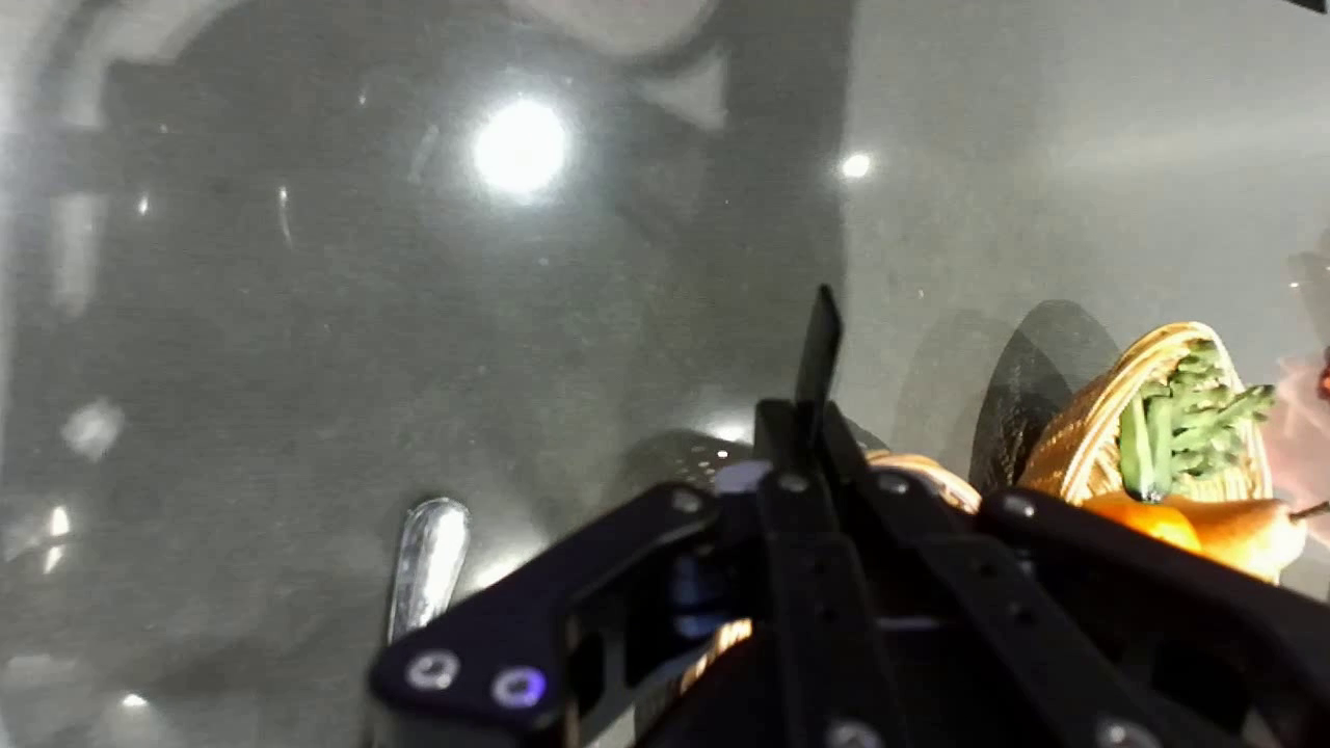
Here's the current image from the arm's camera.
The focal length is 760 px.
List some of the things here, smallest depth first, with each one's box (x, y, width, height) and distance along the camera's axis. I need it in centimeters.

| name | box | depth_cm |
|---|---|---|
| yellow orange pear | [1162, 497, 168, 85] | 30.2 |
| wicker basket | [1018, 322, 256, 183] | 31.3 |

